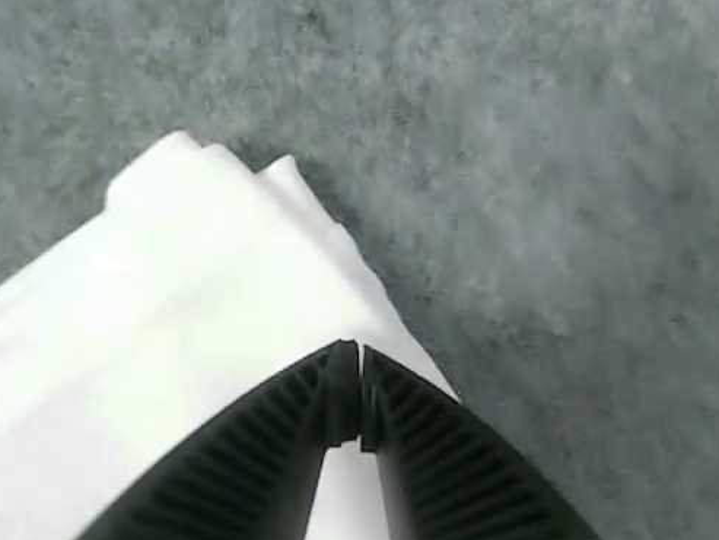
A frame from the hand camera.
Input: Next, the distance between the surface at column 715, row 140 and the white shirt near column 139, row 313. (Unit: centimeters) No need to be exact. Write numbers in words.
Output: Fourteen centimetres.
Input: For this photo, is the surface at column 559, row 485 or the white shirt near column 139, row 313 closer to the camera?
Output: The white shirt near column 139, row 313.
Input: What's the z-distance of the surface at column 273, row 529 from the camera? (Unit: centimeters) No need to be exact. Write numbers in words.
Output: Nine centimetres.
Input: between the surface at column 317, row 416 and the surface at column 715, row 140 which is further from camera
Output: The surface at column 715, row 140.
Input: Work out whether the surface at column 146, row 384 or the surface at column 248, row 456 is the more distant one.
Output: The surface at column 146, row 384.
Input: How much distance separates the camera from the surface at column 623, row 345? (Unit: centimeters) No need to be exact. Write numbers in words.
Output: Sixteen centimetres.
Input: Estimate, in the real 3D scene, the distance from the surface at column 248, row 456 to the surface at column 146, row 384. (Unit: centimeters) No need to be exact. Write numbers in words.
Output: Five centimetres.
